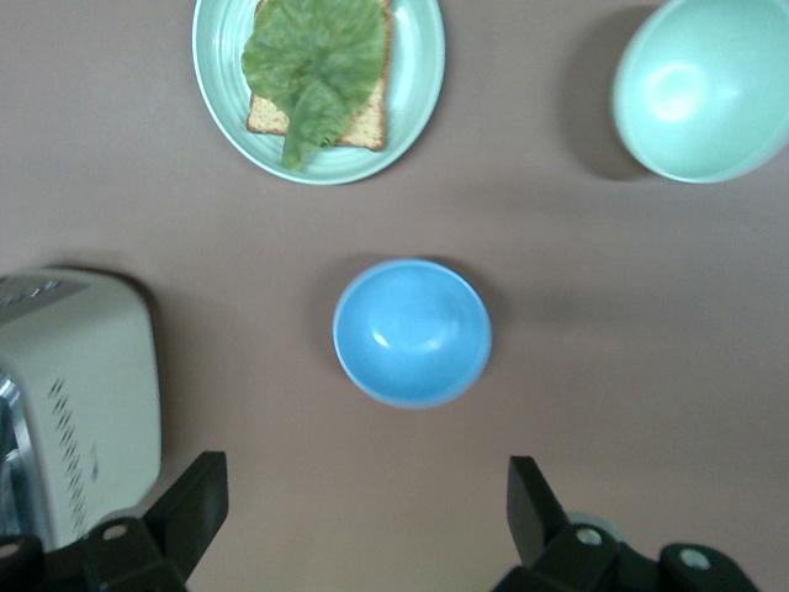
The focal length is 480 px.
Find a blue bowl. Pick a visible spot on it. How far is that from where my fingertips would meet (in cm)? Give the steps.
Where the fingertips would meet: at (368, 482), depth ≈ 16.4 cm
Blue bowl: at (413, 331), depth ≈ 46.1 cm
Forward = object depth − fingertip depth = 46.1 − 16.4 = 29.7 cm
Right of the fingertips ≈ 2.5 cm
Down from the fingertips ≈ -3.4 cm
Total distance = √(forward² + right² + down²) = √(29.7² + 2.5² + (-3.4)²) = 30.0 cm
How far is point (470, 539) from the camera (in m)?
0.546
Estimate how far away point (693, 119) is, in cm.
39.0
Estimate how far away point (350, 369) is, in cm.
43.1
